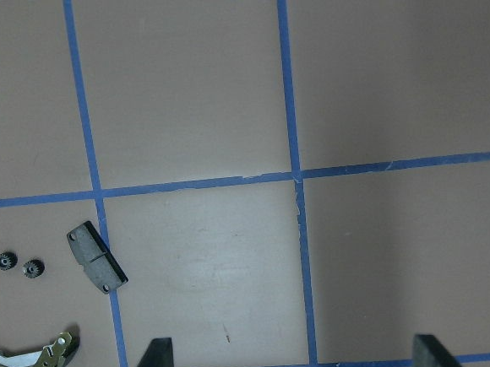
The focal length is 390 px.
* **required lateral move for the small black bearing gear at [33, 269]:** Left
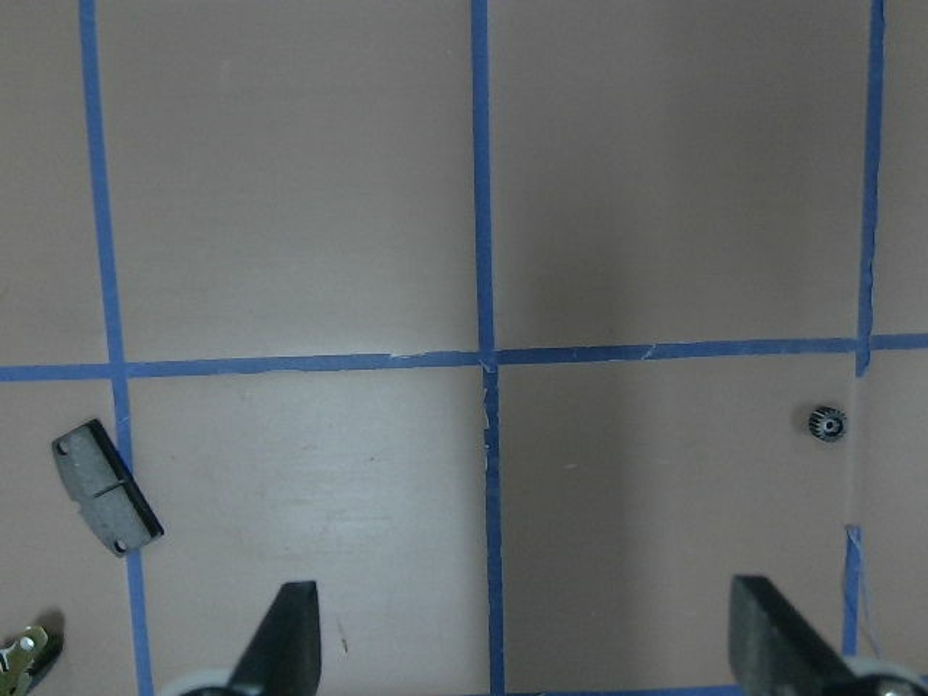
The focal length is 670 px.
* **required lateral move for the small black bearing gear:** Right
